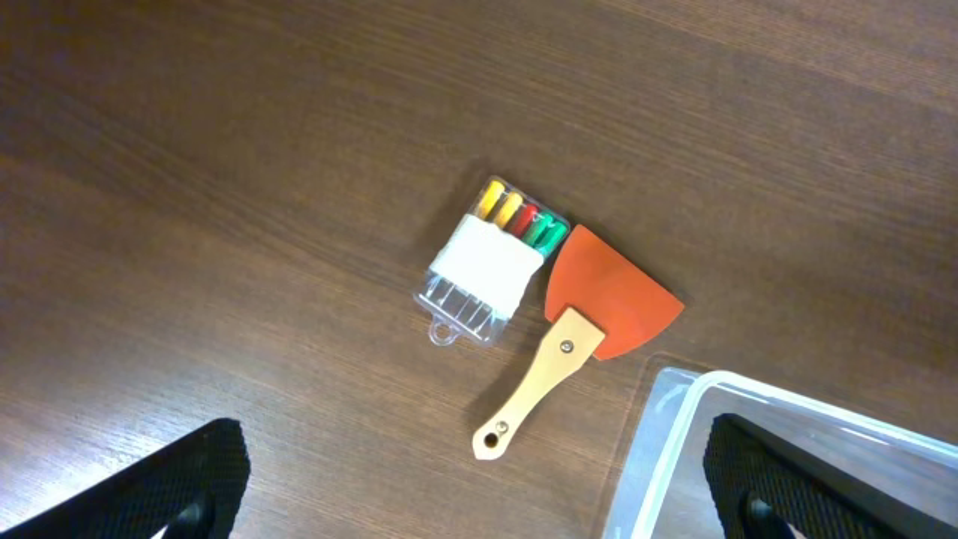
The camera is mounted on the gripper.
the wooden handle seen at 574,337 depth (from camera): 36 cm.
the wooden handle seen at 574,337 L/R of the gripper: Right.
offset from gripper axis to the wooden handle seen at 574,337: Right 7 cm, then down 13 cm.
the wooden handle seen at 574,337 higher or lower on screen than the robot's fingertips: Higher.
